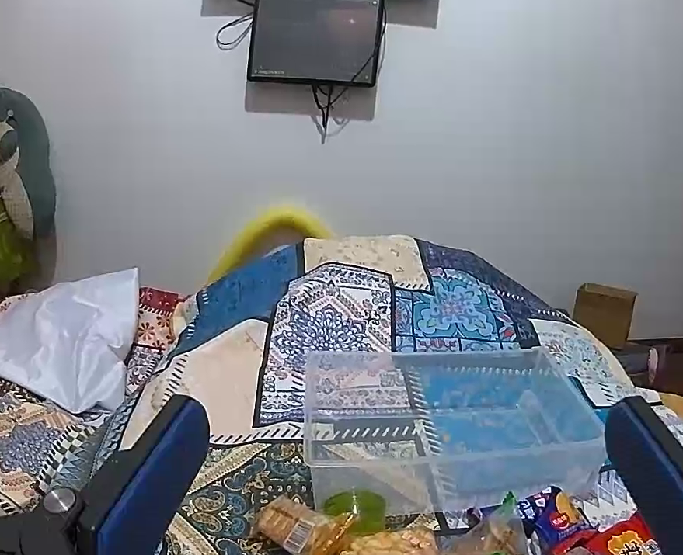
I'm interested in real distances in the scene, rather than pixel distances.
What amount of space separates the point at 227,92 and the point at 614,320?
57.06 inches

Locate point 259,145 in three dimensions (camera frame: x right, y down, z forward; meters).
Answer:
(-0.269, -0.419, 1.480)

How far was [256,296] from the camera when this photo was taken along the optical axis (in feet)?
2.428

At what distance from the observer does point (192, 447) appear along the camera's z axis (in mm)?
105

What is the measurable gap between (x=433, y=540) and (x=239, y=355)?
1.179 ft

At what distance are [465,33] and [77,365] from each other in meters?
1.412

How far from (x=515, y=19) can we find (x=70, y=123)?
156.1 centimetres

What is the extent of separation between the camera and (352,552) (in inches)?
11.37

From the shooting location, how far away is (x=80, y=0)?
1.283m

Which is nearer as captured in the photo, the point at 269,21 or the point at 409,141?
the point at 269,21

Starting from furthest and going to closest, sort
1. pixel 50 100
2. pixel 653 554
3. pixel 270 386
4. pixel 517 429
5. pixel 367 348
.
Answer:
pixel 50 100 > pixel 367 348 > pixel 270 386 > pixel 517 429 > pixel 653 554

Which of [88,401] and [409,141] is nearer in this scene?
[88,401]

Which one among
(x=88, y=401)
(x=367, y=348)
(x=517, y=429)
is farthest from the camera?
(x=88, y=401)

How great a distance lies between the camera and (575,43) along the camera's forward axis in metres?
1.347

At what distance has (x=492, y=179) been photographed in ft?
4.998

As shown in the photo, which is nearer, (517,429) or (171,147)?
(517,429)

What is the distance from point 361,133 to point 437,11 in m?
0.475

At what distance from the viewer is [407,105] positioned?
1438 millimetres

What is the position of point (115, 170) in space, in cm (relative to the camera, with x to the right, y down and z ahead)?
(-79.1, -35.7, 149.3)

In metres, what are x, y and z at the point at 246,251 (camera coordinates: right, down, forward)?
(-0.318, -0.086, 1.574)

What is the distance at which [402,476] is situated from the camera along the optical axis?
0.339m

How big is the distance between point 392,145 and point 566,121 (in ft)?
2.020

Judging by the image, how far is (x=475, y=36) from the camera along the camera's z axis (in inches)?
53.25
